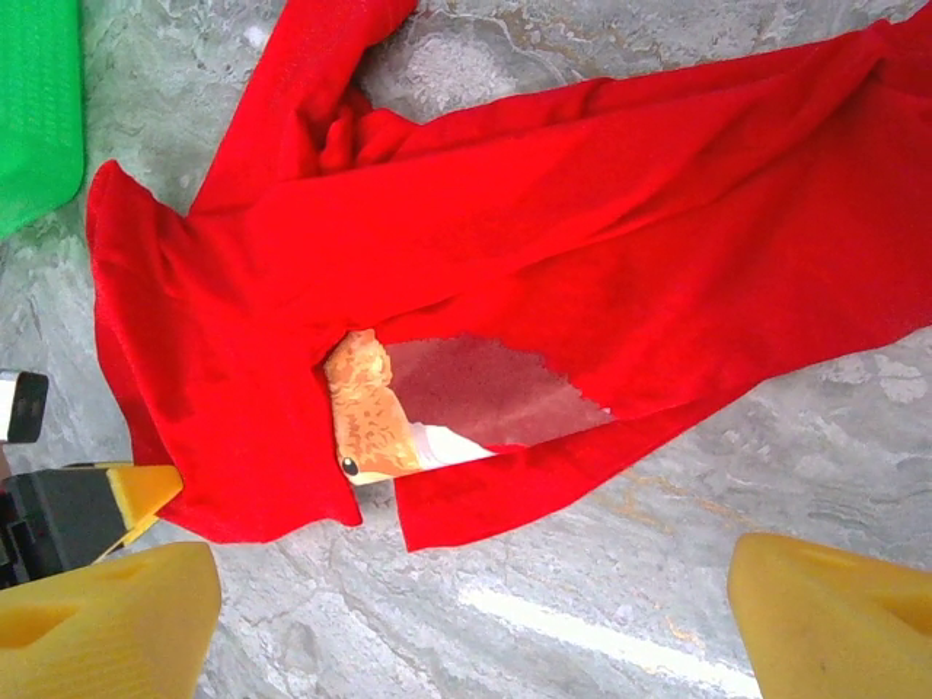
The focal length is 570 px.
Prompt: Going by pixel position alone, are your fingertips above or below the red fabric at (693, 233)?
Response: Below

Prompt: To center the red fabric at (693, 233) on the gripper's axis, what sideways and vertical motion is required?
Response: 8.1 cm to the right, 2.3 cm up

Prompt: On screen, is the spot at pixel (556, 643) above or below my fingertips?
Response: Below

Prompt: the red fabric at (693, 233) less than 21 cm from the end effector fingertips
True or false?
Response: True

